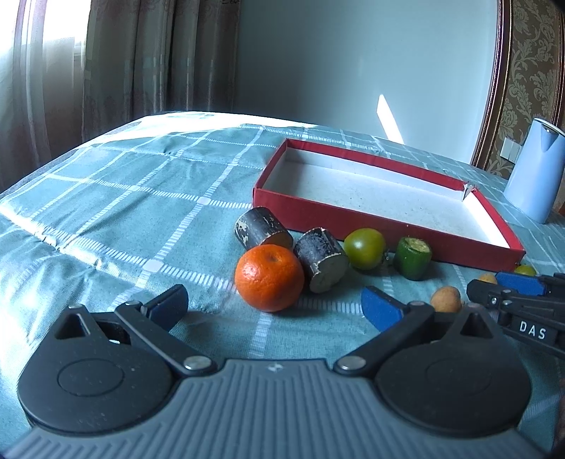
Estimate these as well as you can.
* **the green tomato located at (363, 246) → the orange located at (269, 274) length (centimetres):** 8
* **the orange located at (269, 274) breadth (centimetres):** 4
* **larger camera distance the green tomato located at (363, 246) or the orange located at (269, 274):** green tomato
